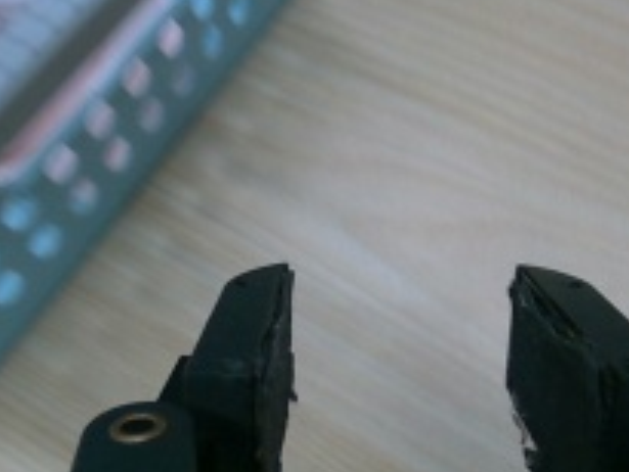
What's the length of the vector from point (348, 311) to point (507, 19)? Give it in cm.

roughly 12.1 cm

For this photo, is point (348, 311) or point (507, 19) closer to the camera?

Point (348, 311) is closer to the camera.

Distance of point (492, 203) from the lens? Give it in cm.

It's about 20.0 cm away.

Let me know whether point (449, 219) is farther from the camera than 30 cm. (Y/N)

N

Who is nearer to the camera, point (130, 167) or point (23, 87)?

That would be point (23, 87).

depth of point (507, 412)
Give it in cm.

About 17.2 cm from the camera.

